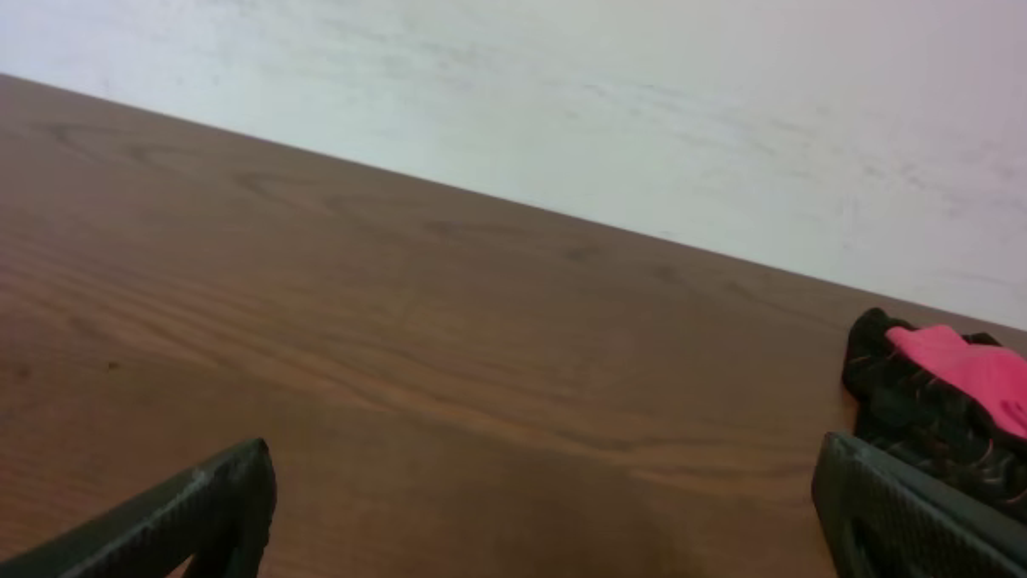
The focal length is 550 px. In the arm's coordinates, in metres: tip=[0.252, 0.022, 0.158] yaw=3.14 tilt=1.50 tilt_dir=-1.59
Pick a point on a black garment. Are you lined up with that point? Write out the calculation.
Black garment: pixel (924, 420)
Going straight down, the gripper lands: below the picture
Offset right in the picture ~ 0.325 m
Offset up in the picture ~ 0.248 m
Picture right, in the arm's axes = (cos(yaw), sin(yaw)) = (cos(3.14), sin(3.14)) = (-1.000, 0.002)
Picture up, in the arm's axes = (-sin(yaw), cos(yaw)) = (-0.002, -1.000)
Move = offset right * picture right + offset up * picture up = 0.325 * (-1.000, 0.002) + 0.248 * (-0.002, -1.000) = (-0.325, -0.247) m
Goal = tip + move = (0.252, 0.022) + (-0.325, -0.247) = (-0.073, -0.225) m
Length of the move = sqrt((-0.325)**2 + (-0.247)**2) = 0.408 m
Lined up (within 0.02 m)? 0.408 >= 0.02, so no
